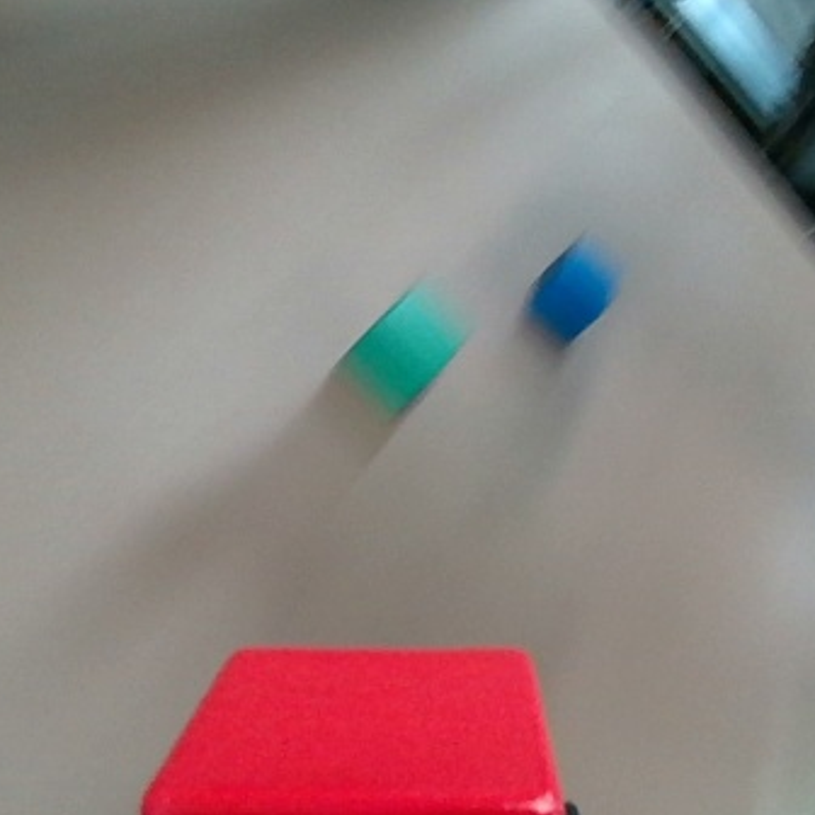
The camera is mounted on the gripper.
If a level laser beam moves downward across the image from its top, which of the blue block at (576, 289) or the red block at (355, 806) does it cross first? the blue block
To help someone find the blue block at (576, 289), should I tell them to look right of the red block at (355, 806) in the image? yes
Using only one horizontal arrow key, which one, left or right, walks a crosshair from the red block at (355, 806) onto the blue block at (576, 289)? right
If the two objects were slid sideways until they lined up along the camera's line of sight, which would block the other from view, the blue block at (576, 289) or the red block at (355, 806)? the red block
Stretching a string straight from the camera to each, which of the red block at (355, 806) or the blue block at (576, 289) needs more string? the blue block
